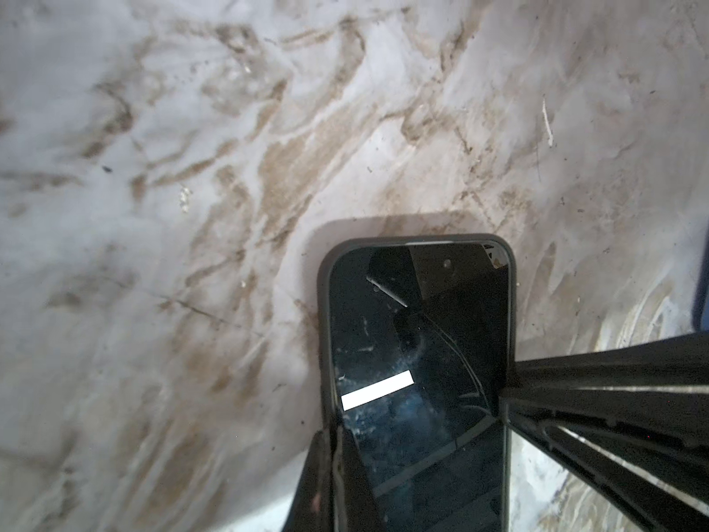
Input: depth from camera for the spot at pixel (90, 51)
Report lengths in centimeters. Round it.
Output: 7 cm.
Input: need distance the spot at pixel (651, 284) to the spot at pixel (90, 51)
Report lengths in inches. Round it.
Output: 10 in.
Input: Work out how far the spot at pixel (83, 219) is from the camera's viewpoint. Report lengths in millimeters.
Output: 74 mm.
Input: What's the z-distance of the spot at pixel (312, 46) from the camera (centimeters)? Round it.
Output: 10 cm.
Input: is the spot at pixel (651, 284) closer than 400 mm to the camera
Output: Yes.
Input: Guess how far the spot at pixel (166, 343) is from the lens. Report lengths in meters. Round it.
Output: 0.08 m.
